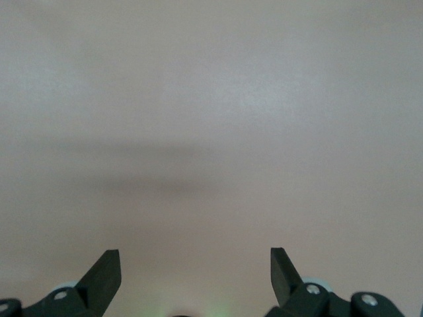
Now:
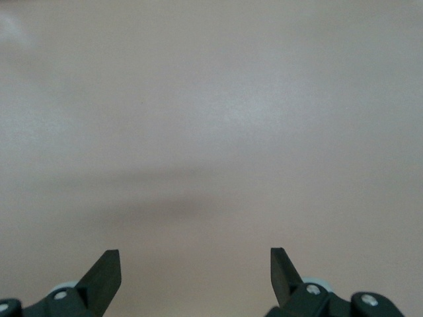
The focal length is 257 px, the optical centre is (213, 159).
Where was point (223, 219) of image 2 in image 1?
[224, 203]
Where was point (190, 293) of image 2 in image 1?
[182, 268]
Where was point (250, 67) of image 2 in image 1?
[273, 54]
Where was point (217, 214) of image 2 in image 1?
[219, 197]
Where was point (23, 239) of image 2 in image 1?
[27, 196]
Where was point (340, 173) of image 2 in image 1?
[346, 173]
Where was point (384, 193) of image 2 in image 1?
[386, 198]
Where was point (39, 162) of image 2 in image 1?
[50, 122]
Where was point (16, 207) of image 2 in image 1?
[23, 164]
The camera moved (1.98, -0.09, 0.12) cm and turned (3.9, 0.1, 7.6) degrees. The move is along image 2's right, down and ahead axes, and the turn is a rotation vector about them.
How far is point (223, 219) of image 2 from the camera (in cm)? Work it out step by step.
Same point in image 1: (224, 203)
Lens distortion: small
With the camera's turn undone = (224, 203) rotated by (-3.9, -0.1, -7.6) degrees = (231, 219)
Parallax in x = 231 − 223 = 8 px, too small to triangulate
Estimated depth ≈ 65.8 cm
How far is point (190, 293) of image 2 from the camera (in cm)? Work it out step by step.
Same point in image 1: (182, 268)
Lens distortion: small
With the camera's turn undone = (182, 268) rotated by (-3.9, -0.1, -7.6) degrees = (197, 293)
Parallax in x = 197 − 190 = 7 px, too small to triangulate
Estimated depth ≈ 67.8 cm
